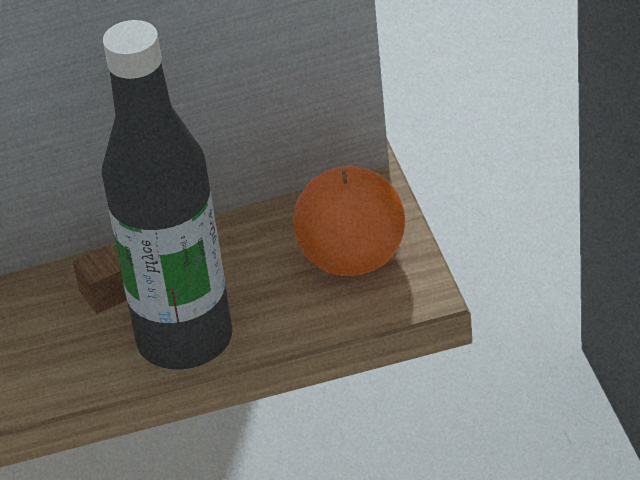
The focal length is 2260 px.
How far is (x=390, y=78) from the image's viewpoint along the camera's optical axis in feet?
9.036

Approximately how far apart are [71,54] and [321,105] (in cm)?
17.5

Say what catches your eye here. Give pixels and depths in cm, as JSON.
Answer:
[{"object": "bottle", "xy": [161, 211], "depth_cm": 128.1}]

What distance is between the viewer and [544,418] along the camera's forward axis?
232.5 centimetres

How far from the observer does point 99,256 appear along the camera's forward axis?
4.626 feet

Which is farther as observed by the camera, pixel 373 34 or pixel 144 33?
pixel 373 34

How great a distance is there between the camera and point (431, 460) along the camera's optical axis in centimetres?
229.7

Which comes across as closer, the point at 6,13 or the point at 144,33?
the point at 144,33

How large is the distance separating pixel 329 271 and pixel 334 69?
129mm

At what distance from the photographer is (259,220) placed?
146.0 centimetres

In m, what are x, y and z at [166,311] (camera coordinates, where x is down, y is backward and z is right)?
(0.042, -1.335, -0.091)

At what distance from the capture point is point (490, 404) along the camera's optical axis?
2.346m

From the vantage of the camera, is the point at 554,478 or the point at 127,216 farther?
the point at 554,478

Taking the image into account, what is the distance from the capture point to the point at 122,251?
4.322ft

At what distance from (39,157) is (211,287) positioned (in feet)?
0.476

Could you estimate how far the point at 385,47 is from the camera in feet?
9.185

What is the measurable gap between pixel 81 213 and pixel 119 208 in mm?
148

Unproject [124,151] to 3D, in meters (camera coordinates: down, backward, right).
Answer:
(-0.050, -1.267, -0.110)
